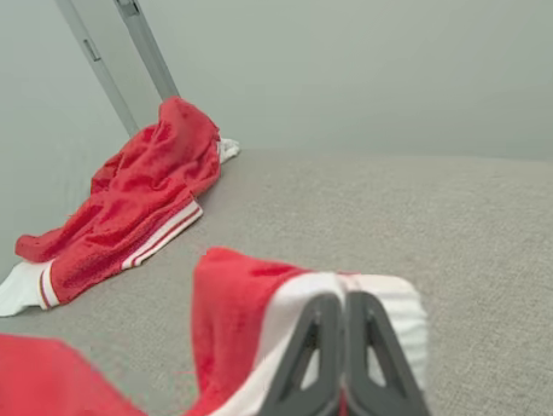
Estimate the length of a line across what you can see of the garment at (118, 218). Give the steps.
True size ≈ 26.9 cm
Endpoints: (17, 313), (216, 127)
Apparent size = √((216 - 17)² + (313 - 127)²) = 272 px
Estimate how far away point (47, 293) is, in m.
0.494
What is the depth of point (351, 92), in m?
0.900
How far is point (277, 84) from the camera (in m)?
0.991
